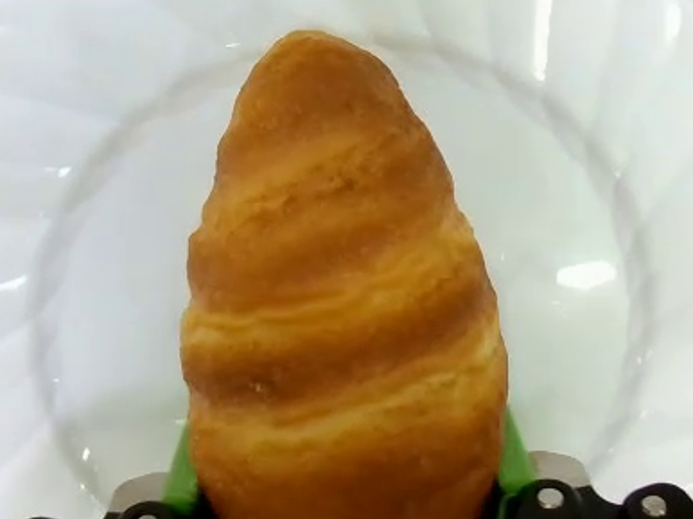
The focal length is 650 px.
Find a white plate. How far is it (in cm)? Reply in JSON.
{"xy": [587, 99], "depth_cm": 12.1}
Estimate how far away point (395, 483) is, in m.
0.098
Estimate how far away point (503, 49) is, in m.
0.118
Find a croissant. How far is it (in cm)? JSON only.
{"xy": [343, 352], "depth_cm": 9.6}
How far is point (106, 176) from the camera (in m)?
0.125
